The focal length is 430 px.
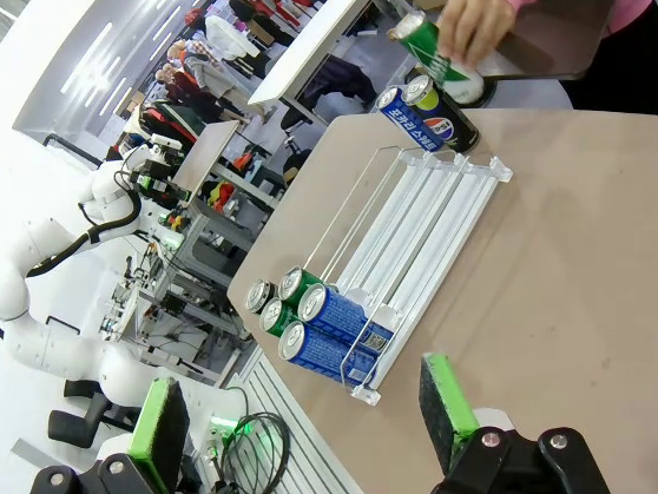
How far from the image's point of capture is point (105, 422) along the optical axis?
2826 millimetres

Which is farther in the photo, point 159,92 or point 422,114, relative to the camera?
point 159,92

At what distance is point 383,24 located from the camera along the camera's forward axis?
4.059 m

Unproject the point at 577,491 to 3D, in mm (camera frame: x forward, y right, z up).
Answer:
(74, 56, -55)

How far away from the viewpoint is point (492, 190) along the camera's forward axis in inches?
22.69

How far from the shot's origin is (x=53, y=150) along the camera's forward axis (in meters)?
3.898

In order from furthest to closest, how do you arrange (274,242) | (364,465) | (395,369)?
(274,242) → (395,369) → (364,465)

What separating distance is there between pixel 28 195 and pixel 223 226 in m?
2.256

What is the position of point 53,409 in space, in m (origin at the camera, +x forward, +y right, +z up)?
(2.760, -2.213, -1.285)

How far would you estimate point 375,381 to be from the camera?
0.565 metres

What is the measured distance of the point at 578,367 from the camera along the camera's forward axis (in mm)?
367

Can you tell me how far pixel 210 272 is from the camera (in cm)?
280.9

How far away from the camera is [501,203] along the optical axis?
0.558 metres

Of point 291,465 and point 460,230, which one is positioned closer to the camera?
point 460,230

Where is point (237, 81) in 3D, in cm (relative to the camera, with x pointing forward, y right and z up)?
(486.0, -110.6, 200.1)

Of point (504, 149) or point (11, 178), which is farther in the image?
point (11, 178)

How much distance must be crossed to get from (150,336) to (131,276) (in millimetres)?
690

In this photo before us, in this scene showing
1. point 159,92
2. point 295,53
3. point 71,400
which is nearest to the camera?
point 295,53

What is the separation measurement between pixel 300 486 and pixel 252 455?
0.660ft

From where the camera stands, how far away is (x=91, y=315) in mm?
2519

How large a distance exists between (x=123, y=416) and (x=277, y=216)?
9.183 ft

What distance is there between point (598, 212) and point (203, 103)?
5.174m

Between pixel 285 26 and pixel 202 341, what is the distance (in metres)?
3.686
